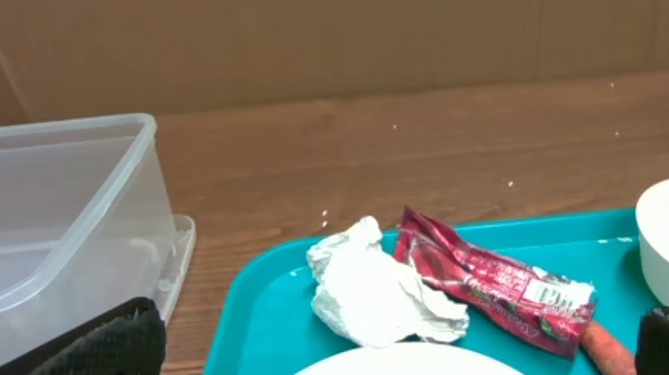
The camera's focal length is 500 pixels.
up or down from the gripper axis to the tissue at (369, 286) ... down
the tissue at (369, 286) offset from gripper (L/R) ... left by 1.9 centimetres
